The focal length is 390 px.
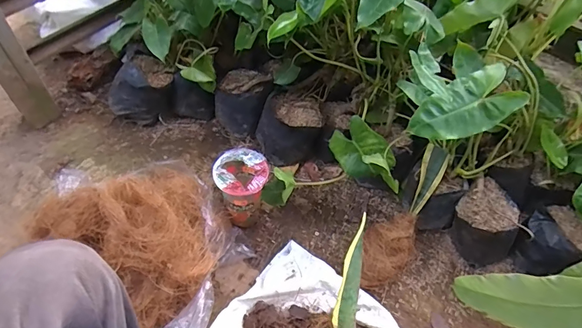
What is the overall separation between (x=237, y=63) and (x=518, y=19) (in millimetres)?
573

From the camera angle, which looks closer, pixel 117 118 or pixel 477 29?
pixel 477 29

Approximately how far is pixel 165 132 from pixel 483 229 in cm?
67.7

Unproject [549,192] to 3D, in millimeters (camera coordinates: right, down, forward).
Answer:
(466, 51, 700)

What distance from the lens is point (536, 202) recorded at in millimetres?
710

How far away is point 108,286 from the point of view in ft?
1.155

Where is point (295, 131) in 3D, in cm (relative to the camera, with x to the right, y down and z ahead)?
(0.8, -6.4, 77.1)

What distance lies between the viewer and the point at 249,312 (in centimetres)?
65.6

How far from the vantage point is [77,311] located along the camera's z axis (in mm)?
306

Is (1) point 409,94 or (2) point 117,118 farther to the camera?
(2) point 117,118

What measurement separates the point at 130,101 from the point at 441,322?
751 mm

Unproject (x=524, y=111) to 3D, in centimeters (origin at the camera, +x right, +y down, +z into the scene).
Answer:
(40.4, -9.1, 67.4)

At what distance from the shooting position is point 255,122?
842 millimetres

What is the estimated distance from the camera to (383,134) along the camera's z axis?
76.1 centimetres

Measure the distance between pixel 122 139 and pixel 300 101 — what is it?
41.4cm

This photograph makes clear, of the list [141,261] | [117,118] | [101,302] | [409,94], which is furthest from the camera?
[117,118]

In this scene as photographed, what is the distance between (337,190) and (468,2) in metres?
0.419

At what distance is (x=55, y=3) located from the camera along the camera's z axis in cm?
89.3

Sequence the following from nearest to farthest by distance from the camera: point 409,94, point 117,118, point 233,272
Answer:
point 409,94, point 233,272, point 117,118

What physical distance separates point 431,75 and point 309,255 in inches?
15.19

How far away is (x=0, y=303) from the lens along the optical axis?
11.36 inches

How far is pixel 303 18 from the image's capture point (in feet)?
1.949

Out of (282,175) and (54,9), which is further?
(54,9)
